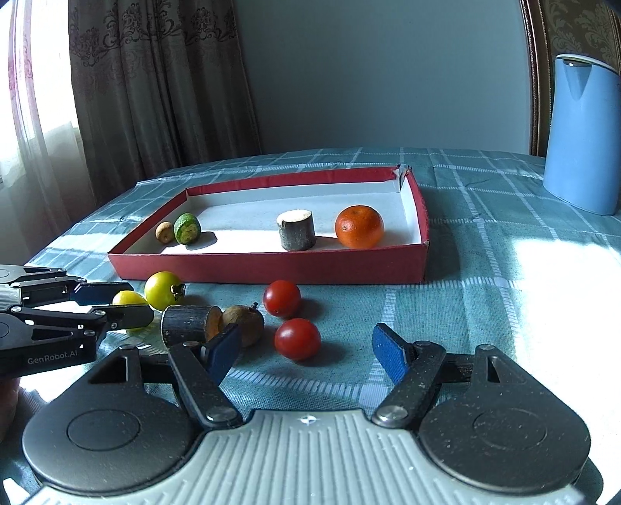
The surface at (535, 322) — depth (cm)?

~15.0cm

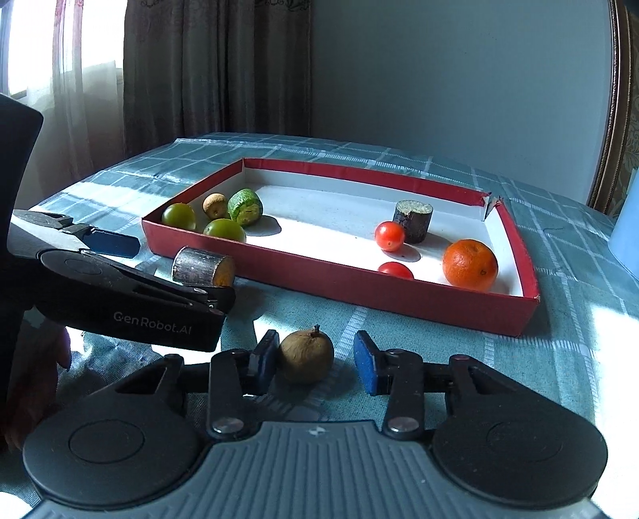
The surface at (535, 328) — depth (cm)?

~17.6cm

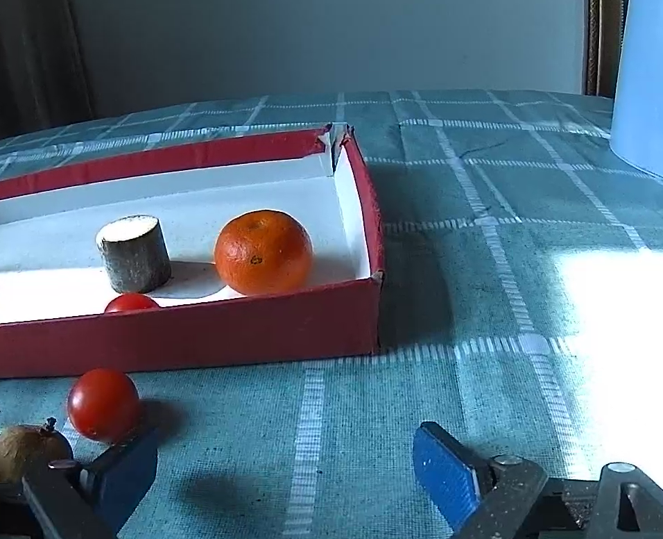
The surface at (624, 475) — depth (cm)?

~7.9cm

